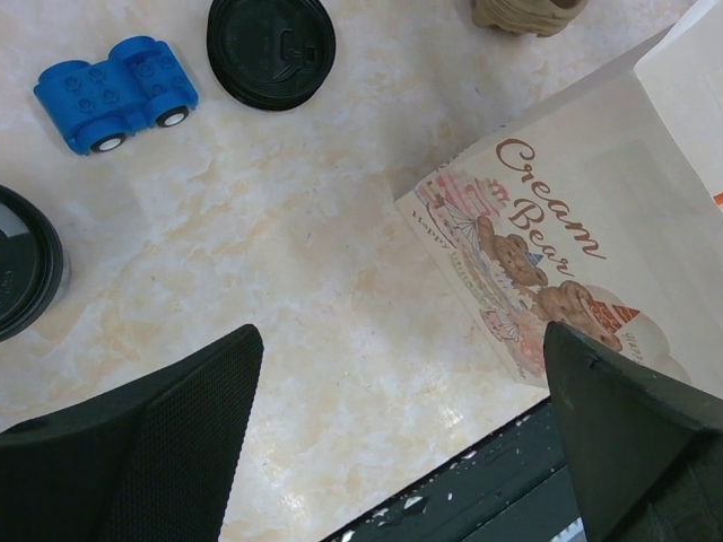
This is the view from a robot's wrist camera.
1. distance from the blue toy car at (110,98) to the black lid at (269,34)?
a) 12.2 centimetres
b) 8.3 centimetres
a
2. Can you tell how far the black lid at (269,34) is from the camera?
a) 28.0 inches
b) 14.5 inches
b
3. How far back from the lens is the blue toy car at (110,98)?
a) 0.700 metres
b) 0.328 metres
b
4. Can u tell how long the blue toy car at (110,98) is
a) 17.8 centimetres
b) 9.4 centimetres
b
